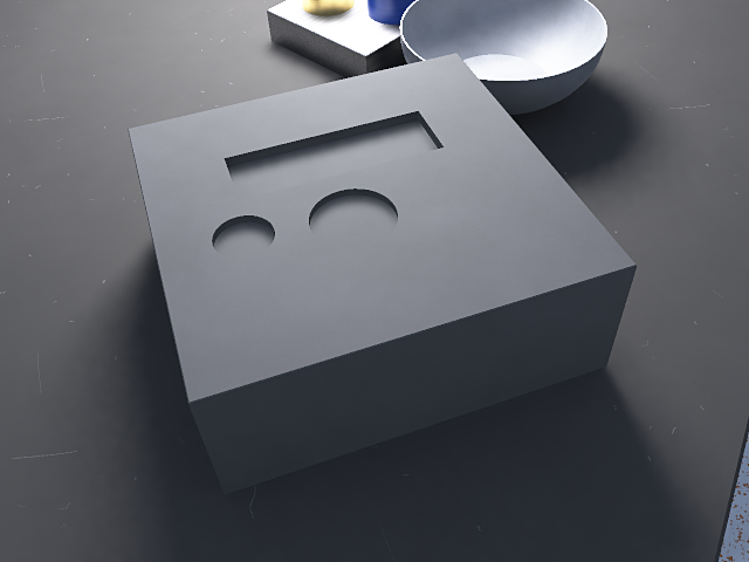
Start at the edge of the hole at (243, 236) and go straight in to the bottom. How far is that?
~0.005 m
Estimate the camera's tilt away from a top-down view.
~43°
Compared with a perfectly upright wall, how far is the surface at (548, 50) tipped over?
~51°
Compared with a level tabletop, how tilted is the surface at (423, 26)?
~66°
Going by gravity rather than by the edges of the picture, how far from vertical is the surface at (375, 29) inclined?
~90°
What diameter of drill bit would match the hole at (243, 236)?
~0.031 m
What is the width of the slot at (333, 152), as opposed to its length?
~0.038 m
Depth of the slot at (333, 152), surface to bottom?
~0.007 m
